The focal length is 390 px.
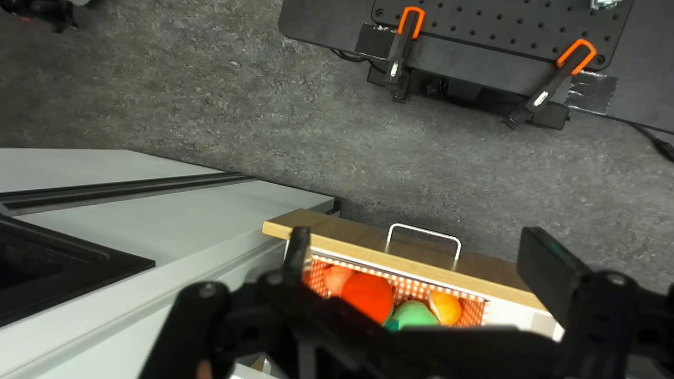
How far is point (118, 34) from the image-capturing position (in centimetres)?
163.2

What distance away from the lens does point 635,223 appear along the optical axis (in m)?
1.177

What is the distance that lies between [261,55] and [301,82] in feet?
0.642

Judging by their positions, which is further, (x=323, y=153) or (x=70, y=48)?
(x=70, y=48)

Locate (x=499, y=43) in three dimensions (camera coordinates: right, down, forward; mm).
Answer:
(224, -203, 537)

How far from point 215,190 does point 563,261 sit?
996 mm

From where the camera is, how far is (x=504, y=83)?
55.5 centimetres

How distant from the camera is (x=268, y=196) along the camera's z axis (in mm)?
1109

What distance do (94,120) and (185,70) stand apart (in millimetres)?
495

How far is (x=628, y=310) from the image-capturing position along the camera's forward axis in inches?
3.71

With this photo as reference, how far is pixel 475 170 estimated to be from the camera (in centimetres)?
129.4

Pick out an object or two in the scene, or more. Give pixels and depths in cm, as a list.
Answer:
- yellow-orange toy (446,307): 56.7 cm
- green toy (414,316): 57.3 cm

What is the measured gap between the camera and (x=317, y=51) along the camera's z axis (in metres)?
1.419

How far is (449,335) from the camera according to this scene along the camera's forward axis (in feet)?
0.308

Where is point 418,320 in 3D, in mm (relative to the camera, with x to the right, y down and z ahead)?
(118, 192, 569)

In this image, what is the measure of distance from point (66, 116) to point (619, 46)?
1994 millimetres

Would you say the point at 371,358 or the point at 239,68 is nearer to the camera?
the point at 371,358

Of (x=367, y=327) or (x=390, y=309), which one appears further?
(x=390, y=309)
